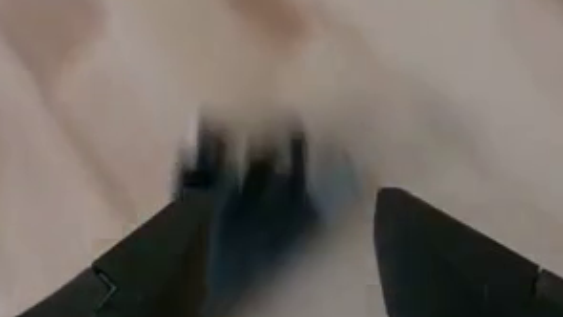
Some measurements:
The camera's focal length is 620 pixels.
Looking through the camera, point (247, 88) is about 19.7 centimeters away.
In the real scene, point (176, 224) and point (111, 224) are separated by 12.4 centimeters, point to point.
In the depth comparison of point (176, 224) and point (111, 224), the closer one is point (176, 224).
